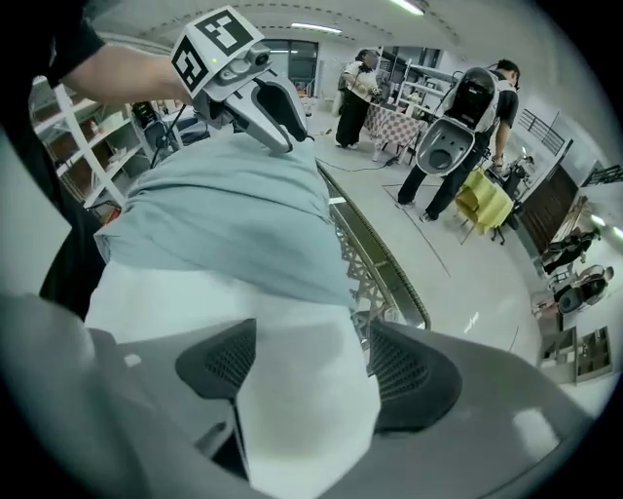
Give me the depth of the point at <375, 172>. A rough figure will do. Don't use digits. One hundred seventy-seven centimetres
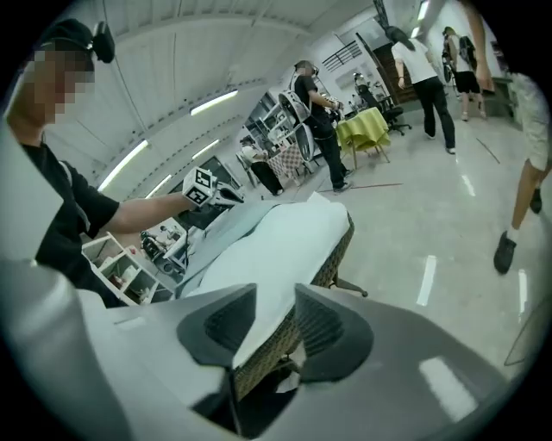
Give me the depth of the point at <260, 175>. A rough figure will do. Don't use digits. Two hundred ninety-four centimetres
